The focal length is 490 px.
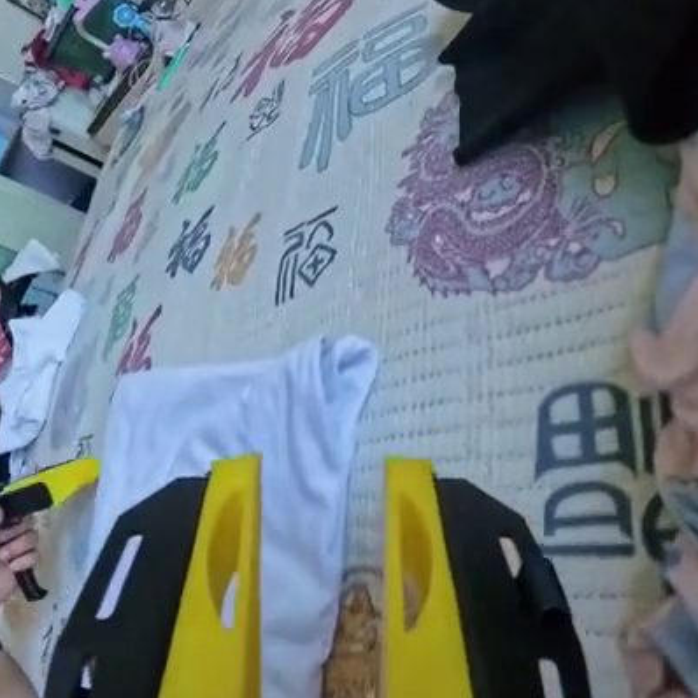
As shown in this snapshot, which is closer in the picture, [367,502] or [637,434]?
[637,434]

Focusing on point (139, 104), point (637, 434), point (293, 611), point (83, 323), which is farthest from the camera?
point (139, 104)

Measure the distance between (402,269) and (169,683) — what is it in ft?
0.631

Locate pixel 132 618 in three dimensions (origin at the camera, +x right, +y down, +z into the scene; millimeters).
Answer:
(-36, 42, 67)

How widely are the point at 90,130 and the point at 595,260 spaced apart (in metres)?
1.865

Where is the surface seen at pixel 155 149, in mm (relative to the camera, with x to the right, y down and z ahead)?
(-282, -312, 697)

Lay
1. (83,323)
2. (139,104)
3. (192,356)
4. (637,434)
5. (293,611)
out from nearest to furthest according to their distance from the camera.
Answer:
(637,434) < (293,611) < (192,356) < (83,323) < (139,104)

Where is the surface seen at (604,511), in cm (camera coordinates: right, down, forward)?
(7.7, 4.4, 13.1)

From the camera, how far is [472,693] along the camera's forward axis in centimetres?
5.7

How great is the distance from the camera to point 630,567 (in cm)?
11.9

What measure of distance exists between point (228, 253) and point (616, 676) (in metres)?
0.333

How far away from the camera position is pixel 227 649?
6.3 centimetres

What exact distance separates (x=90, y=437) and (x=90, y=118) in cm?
165.7

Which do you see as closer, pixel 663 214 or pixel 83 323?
pixel 663 214

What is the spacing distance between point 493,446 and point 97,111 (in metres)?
1.882

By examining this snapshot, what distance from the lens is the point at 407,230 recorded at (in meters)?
0.230

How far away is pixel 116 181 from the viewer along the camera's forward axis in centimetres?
85.3

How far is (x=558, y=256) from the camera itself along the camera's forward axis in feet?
0.571

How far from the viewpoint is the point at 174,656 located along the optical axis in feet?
0.199

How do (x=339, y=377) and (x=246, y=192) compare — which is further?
(x=246, y=192)

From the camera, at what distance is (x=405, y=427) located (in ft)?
0.613

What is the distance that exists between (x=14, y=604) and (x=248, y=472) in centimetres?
64.5

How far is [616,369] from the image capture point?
14.6 centimetres
